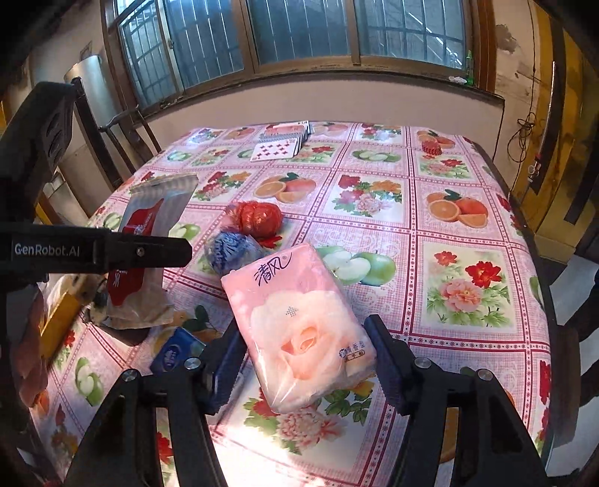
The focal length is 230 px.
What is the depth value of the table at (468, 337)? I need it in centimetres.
14.6
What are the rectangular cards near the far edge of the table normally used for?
Playing card games
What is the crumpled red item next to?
It is next to a crumpled blue item.
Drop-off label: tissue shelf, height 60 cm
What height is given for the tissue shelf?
The tissue shelf's height is given as 60 cm.
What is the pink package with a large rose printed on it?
It is a pack of tissues.
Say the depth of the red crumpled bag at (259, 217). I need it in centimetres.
24.4
